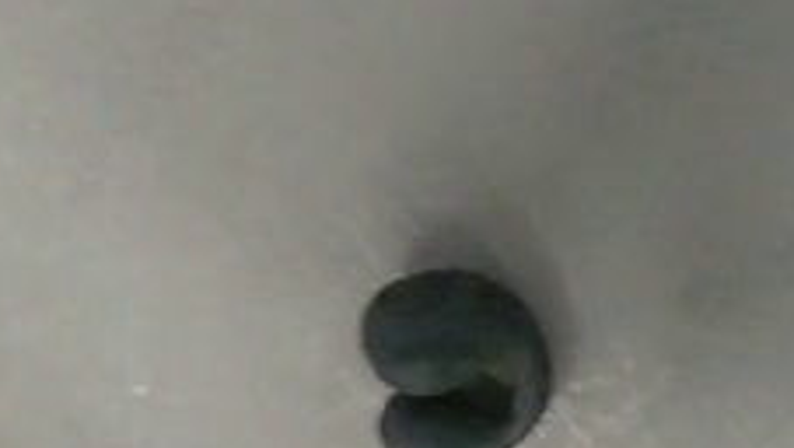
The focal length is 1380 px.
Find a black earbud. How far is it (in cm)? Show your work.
Location: (456, 337)
Opposite edges: (384, 384), (546, 354)
Size in the image = √((546 - 384)² + (384 - 354)²) = 165 px
True size ≈ 2.0 cm
Distance from the camera = focal length × true size / size in the image = 1380 × 2.0 / 165 = 16.7 cm
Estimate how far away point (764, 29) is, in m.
0.141
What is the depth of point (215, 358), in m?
0.190
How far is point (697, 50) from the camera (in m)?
0.145
